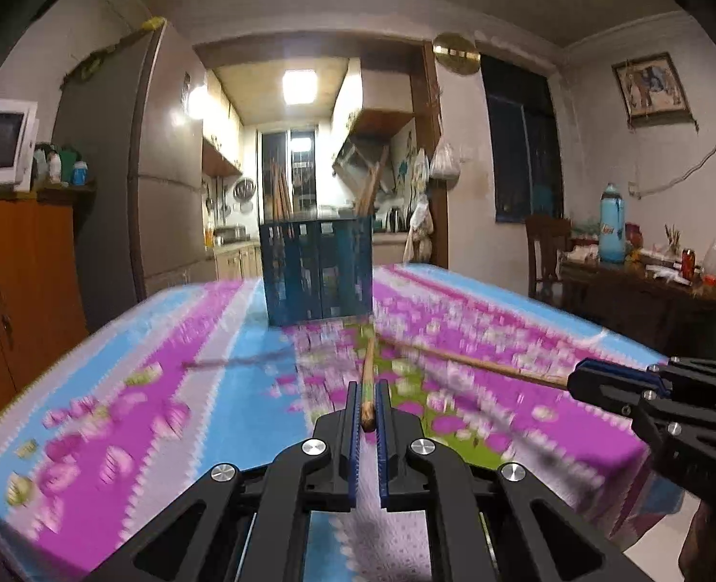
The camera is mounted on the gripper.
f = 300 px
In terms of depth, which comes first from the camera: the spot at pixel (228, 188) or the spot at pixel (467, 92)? The spot at pixel (467, 92)
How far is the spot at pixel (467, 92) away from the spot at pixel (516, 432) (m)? 2.00 meters
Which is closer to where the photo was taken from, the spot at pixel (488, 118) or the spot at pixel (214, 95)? The spot at pixel (488, 118)
